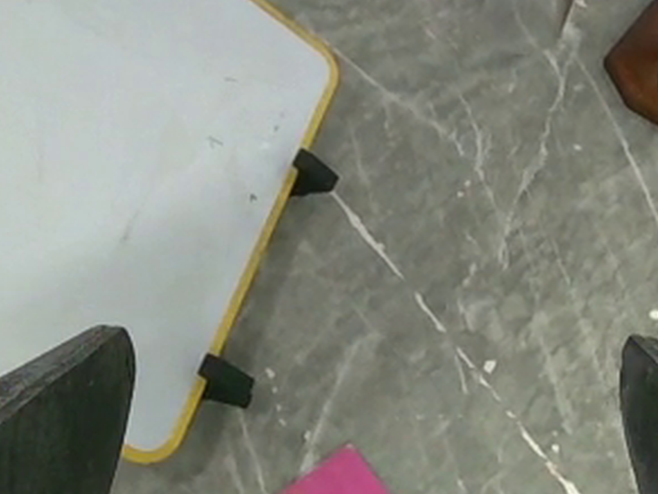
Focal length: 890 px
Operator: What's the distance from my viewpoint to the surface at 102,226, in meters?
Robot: 0.478 meters
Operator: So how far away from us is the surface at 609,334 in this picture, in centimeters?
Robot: 52.8 centimeters
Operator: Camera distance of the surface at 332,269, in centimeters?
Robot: 55.0 centimeters
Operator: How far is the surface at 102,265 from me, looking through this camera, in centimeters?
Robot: 47.1 centimeters
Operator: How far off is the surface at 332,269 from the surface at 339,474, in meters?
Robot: 0.130 meters
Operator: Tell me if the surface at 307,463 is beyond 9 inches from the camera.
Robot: yep
